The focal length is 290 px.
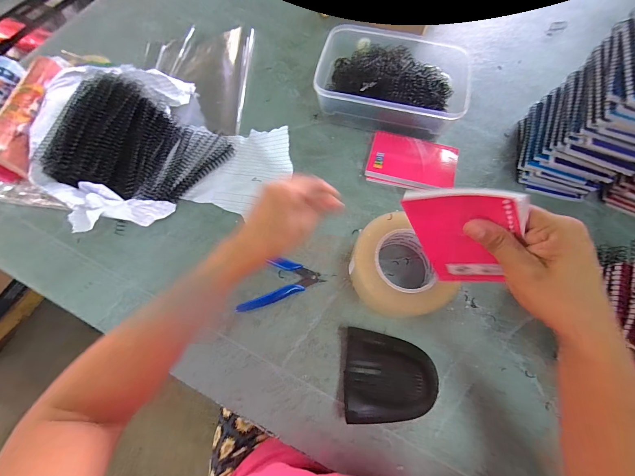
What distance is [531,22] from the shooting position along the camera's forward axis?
2.079 ft

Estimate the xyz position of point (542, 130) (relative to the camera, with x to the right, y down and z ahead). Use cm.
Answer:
(33.2, -15.8, 42.4)

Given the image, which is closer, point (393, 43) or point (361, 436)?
point (361, 436)

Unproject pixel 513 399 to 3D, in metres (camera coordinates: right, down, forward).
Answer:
(0.233, 0.192, 0.341)

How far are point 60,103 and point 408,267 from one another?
0.533 metres

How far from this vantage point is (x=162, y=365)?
267mm

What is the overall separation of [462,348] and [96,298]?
474 mm

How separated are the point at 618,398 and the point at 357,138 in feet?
1.390

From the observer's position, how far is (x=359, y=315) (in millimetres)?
374

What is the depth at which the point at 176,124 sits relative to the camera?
47.7cm

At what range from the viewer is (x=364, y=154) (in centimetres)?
47.2

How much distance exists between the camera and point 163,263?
40.3 cm

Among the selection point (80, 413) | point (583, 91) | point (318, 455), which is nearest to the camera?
point (80, 413)

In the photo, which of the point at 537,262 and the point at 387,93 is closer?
the point at 537,262

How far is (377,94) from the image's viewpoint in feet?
1.500

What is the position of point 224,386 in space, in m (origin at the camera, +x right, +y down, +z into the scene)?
(-0.111, 0.178, 0.344)

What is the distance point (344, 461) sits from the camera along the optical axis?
0.317 m

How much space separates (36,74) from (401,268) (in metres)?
0.550

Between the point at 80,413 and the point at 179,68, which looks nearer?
the point at 80,413

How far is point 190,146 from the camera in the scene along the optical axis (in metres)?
0.465

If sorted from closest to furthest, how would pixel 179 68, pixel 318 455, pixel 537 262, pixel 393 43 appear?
1. pixel 537 262
2. pixel 318 455
3. pixel 393 43
4. pixel 179 68

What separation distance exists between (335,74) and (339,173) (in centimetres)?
19.0

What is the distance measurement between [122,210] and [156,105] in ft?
0.678
